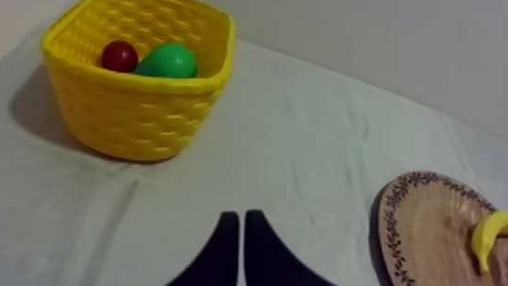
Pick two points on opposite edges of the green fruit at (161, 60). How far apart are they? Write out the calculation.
Physical size ≈ 6.6 cm
Opposite edges: (142, 60), (195, 60)
Apparent size = 195 − 142 = 53 px
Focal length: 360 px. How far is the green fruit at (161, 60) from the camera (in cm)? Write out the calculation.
Distance = focal length × physical size / apparent size = 360 × 6.6 / 53 = 44.8 cm
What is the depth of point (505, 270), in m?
0.344
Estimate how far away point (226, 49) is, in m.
0.373
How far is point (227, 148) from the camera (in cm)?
41.9
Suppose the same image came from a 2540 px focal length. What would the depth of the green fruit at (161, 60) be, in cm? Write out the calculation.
Distance = focal length × physical size / apparent size = 2540 × 6.6 / 53 = 316.3 cm
